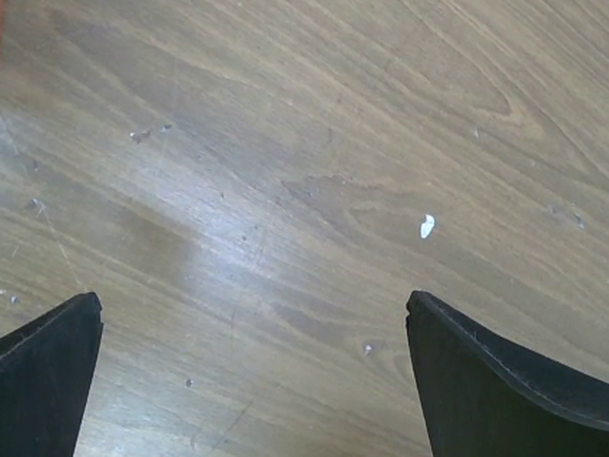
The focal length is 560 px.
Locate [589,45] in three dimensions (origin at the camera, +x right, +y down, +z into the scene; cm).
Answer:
(17.9, -11.5, 36.1)

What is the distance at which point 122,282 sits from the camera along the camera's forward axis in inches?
10.26

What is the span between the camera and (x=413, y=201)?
319 mm

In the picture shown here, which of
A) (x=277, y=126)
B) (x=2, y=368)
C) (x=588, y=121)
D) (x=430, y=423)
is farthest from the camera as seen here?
(x=588, y=121)

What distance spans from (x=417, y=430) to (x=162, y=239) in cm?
18.6

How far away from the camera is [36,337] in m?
0.109

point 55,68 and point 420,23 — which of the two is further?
point 420,23

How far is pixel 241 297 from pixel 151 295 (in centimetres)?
4.5

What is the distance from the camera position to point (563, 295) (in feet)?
1.206

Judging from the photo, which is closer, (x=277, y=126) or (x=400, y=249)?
(x=277, y=126)

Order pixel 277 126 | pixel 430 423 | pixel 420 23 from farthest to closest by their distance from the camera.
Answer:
1. pixel 420 23
2. pixel 277 126
3. pixel 430 423

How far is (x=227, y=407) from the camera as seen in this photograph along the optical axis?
28.5 cm

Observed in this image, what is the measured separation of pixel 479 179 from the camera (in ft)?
1.100

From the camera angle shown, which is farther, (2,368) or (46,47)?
(46,47)

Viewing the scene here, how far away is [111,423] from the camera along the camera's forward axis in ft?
0.862

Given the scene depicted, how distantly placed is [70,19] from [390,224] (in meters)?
0.190

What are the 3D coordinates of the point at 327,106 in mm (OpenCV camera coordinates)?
(12, -63, 295)

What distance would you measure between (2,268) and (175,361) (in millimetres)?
91

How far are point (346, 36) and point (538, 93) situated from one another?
132mm

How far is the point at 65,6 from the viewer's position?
0.797 ft

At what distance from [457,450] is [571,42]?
0.320m

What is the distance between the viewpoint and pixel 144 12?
0.256 metres

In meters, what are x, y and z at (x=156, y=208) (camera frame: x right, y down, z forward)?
(-0.070, -0.009, 0.264)
